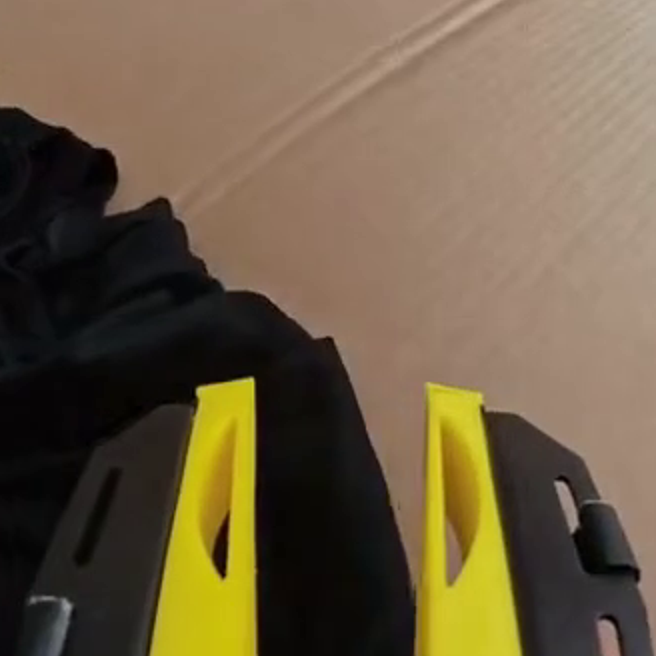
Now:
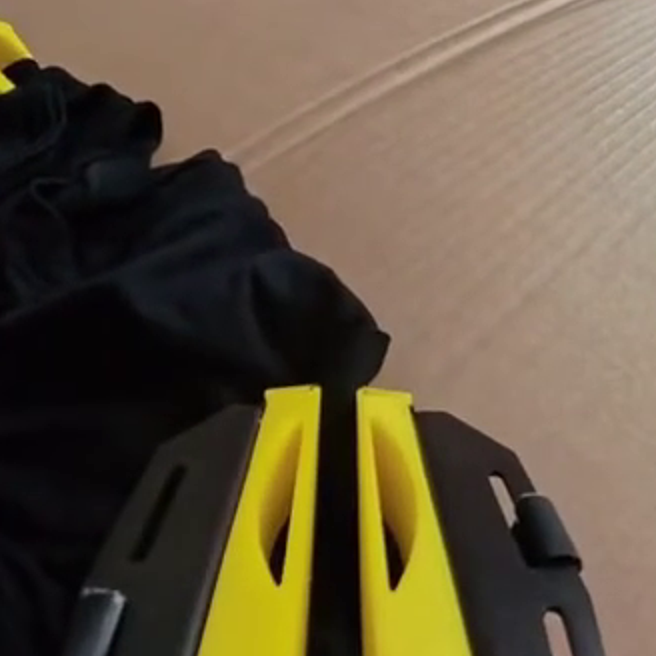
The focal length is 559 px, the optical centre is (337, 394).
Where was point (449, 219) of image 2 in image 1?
[384, 251]
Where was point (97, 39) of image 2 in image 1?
[63, 61]
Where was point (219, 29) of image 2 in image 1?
[175, 47]
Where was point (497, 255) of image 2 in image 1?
[428, 287]
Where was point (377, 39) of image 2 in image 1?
[327, 49]
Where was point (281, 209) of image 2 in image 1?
[223, 258]
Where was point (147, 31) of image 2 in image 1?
[108, 53]
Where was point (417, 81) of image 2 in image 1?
[363, 96]
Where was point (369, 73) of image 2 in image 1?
[317, 90]
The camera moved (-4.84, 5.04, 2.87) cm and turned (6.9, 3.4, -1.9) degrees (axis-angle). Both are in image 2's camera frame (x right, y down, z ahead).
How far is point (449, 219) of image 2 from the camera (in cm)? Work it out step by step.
In image 1: (384, 251)
Lens distortion: too large to triangulate
Depth: about 28.1 cm
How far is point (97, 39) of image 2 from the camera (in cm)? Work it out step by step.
In image 1: (63, 61)
Lens distortion: too large to triangulate
Depth: about 36.6 cm
